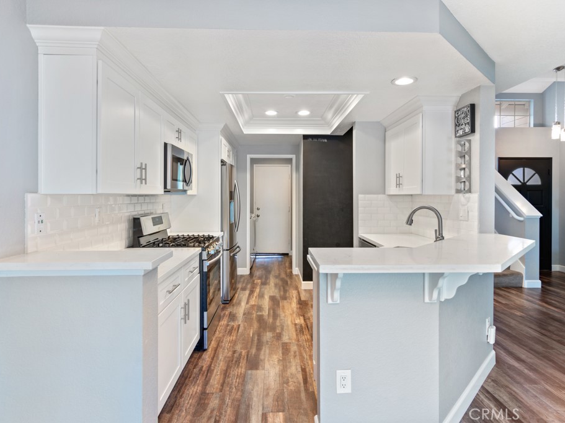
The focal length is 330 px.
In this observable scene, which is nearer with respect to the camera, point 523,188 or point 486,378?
point 486,378

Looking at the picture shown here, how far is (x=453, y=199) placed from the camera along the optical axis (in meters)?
3.00

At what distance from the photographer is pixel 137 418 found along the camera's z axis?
146 centimetres

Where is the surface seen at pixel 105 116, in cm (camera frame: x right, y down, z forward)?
(-96, -52, 182)

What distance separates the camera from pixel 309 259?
1709 mm

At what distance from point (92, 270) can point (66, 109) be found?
0.90 metres

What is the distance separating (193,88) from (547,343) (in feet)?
11.9

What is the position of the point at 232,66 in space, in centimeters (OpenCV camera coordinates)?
(-33, -95, 217)

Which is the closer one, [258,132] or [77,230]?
[77,230]

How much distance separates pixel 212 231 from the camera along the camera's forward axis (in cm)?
382

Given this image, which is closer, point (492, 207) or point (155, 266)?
point (155, 266)

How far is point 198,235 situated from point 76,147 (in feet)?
5.84

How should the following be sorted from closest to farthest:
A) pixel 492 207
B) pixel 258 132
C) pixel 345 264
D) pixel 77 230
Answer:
pixel 345 264 < pixel 77 230 < pixel 492 207 < pixel 258 132

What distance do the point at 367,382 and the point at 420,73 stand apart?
200 centimetres

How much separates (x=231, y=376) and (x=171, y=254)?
1212mm

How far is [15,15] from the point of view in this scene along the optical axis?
1606 millimetres

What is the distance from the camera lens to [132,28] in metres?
1.71

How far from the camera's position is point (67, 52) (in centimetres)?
173

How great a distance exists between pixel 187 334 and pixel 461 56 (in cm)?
260

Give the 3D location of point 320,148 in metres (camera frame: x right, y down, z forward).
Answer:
(0.55, -0.91, 4.73)

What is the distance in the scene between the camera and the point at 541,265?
5684 mm

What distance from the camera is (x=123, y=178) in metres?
2.06

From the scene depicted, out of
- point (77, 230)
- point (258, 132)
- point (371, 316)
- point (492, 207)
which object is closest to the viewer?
point (371, 316)
